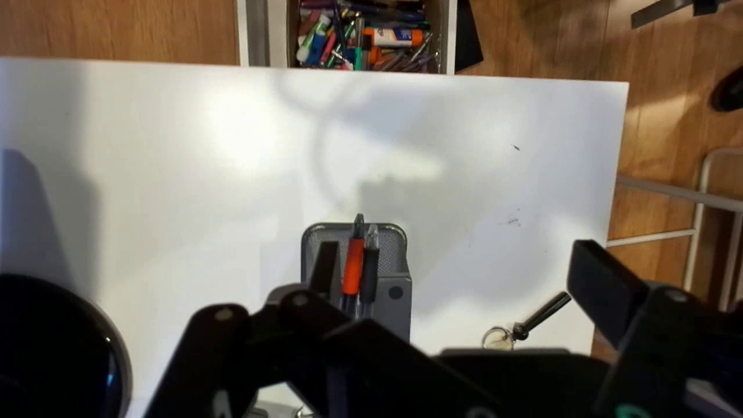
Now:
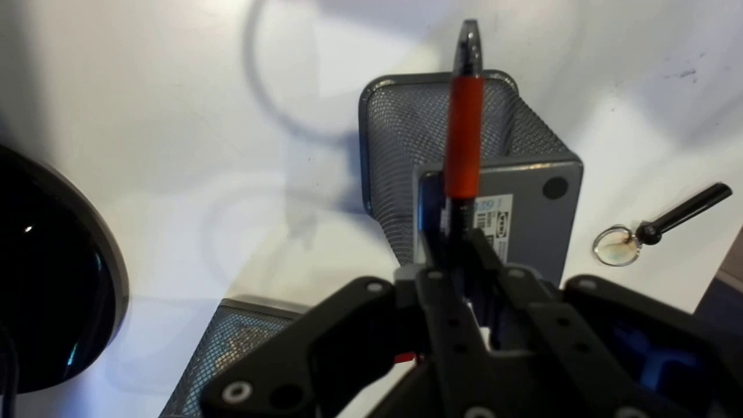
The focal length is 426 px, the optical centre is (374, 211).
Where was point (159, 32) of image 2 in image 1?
[177, 211]
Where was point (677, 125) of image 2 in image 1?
[517, 253]
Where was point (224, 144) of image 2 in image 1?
[211, 276]
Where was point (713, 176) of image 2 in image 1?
[556, 288]
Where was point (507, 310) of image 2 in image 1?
on the gripper
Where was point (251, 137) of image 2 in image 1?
[229, 271]
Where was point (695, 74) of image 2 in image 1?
[518, 221]
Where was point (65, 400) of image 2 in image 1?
out of view
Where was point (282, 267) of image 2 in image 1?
hidden
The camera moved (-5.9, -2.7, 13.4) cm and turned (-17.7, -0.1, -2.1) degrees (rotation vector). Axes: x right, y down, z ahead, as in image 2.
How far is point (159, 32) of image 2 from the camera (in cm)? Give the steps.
In image 1: (177, 211)
Lens distortion: small
With the camera's turn undone = (177, 211) rotated by (17.7, 0.1, 2.1) degrees = (170, 67)
Parallax in y = 67 − 32 = 35 px
Pixels from centre = 67 − 211 = -144 px
Depth = (focal length × move down − pixels from centre × move ahead) ÷ parallax = (426 × (-2.7) − (-144) × 13.4) ÷ 35 = (-1150.2 − (-1929.6)) ÷ 35 = 779.4 ÷ 35 = 22.3 cm
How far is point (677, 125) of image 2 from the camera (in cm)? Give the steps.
In image 1: (517, 253)
Lens distortion: small
With the camera's turn undone = (517, 253) rotated by (17.7, 0.1, 2.1) degrees = (521, 125)
Parallax in x = 521 − 677 = -156 px
Pixels from centre = 521 − 374 = 147 px
Depth = (focal length × move right − pixels from centre × move ahead) ÷ parallax = (426 × (-5.9) − 147 × 13.4) ÷ (-156) = (-2513.4 − 1969.8) ÷ (-156) = -4483.2 ÷ (-156) = 28.7 cm
